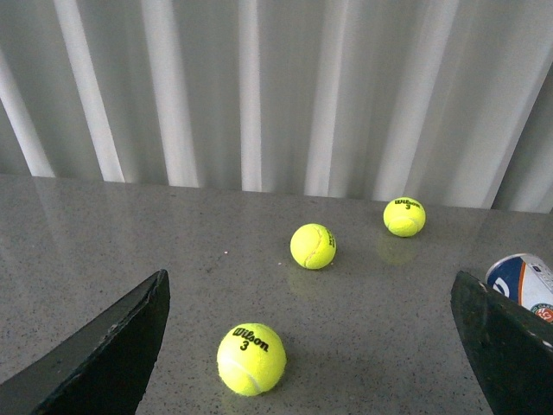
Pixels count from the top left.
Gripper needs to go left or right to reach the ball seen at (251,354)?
left

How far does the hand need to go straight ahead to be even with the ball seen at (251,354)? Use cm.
approx. 13.4 centimetres

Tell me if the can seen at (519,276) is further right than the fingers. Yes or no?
yes

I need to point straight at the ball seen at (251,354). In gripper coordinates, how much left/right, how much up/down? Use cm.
left by 3.2 centimetres, down by 20.6 centimetres

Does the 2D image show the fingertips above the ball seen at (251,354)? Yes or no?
yes

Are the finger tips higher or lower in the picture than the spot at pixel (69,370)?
higher

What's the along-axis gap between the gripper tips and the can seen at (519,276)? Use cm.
approx. 20.3 centimetres

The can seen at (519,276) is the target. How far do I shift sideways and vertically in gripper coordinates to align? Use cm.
right by 25.0 centimetres, down by 17.0 centimetres

